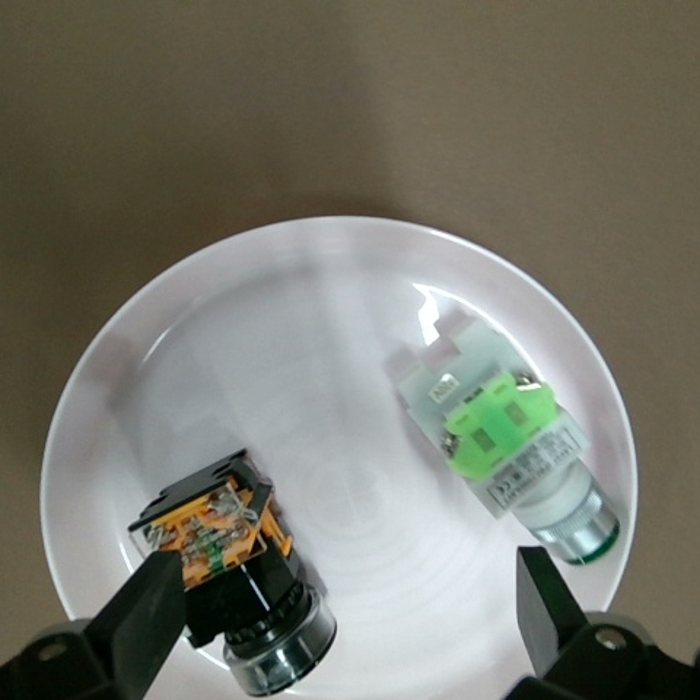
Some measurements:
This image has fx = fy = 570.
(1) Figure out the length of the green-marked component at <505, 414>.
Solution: I'd put the green-marked component at <505, 414> at 3.4 centimetres.
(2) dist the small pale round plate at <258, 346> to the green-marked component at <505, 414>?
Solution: roughly 7.9 centimetres
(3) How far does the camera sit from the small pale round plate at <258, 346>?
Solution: Around 17.9 centimetres.
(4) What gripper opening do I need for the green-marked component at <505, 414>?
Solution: Looks like 2.1 centimetres.
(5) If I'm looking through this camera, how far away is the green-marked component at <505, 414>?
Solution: Around 16.0 centimetres.
